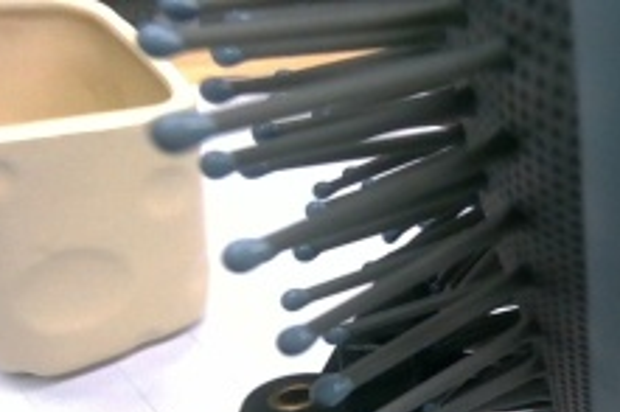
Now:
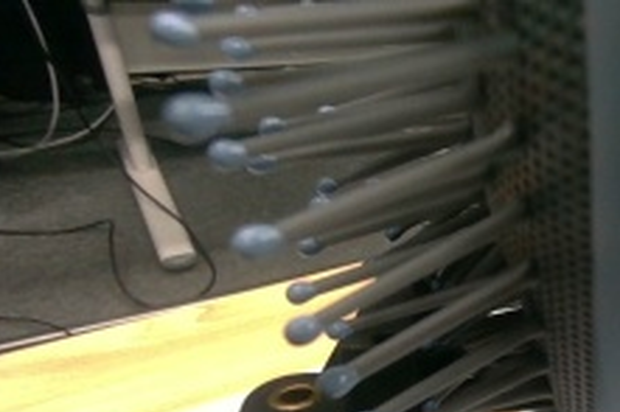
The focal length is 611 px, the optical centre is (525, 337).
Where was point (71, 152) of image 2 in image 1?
out of view
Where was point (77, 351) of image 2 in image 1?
out of view
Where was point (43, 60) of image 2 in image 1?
out of view
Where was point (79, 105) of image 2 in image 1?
out of view
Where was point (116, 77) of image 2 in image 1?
out of view
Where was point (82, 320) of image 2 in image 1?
out of view
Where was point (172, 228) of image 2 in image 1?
out of view
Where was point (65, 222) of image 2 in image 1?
out of view
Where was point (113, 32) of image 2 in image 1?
out of view
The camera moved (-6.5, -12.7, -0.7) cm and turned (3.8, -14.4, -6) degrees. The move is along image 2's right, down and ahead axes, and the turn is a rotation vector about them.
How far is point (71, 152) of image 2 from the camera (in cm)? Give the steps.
Match in image 1: out of view, so can't triangulate
Depth by eye ≈ 146.3 cm
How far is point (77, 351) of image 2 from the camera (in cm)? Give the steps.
Match in image 1: out of view, so can't triangulate
Depth by eye ≈ 36.9 cm
